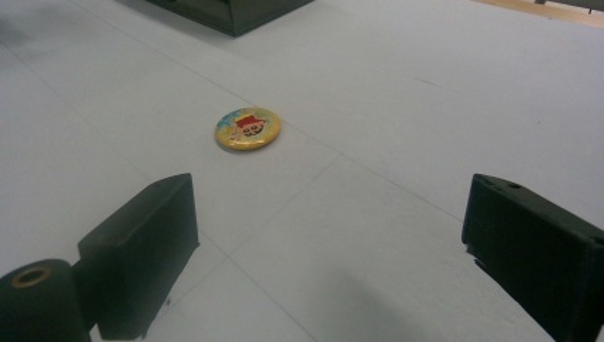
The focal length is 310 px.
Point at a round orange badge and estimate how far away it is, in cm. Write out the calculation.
Position in the image: (248, 127)
Opposite edges: (215, 128), (279, 128)
Size in pixels = 279 − 215 = 64 px
Physical size ≈ 4.3 cm
Distance = focal length × physical size / size in pixels = 310 × 4.3 / 64 = 20.8 cm
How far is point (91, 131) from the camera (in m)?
0.218
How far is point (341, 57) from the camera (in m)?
0.278
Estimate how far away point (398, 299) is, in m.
0.136
